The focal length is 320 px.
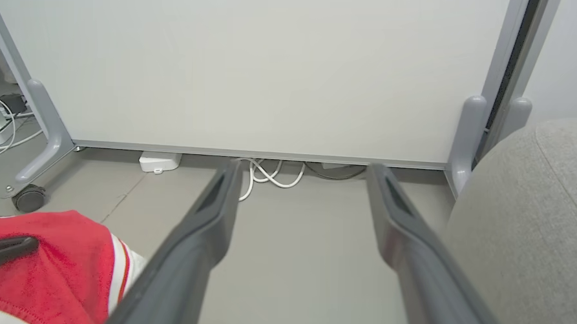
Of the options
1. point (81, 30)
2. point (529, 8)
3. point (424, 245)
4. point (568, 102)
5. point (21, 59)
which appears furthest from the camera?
point (21, 59)

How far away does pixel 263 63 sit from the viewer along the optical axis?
23.73 inches

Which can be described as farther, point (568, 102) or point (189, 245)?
point (568, 102)

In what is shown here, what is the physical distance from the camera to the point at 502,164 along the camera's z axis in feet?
1.043

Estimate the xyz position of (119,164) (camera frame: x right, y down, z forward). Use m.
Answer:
(-0.449, 0.006, 0.860)

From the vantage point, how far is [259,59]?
0.597 metres

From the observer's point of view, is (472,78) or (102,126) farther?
(102,126)

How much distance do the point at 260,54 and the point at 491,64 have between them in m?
0.415

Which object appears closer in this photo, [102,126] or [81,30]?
[81,30]

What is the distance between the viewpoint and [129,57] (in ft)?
2.128

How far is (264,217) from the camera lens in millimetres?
679

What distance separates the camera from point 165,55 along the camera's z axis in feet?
2.072

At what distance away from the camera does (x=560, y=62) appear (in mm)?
496

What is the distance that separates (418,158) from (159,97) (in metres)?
0.576

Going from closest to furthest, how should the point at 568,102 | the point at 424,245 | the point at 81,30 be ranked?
the point at 424,245
the point at 568,102
the point at 81,30

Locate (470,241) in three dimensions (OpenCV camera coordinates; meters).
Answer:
(0.200, 0.088, 0.337)

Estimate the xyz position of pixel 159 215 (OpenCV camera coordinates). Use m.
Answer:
(-0.279, 0.117, 0.701)

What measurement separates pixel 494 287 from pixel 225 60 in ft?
1.821

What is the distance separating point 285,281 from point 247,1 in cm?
49.1

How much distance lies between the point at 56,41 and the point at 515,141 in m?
0.830

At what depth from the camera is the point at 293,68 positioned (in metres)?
0.596

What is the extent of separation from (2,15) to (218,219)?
859 millimetres

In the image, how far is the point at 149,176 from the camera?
81.2 cm
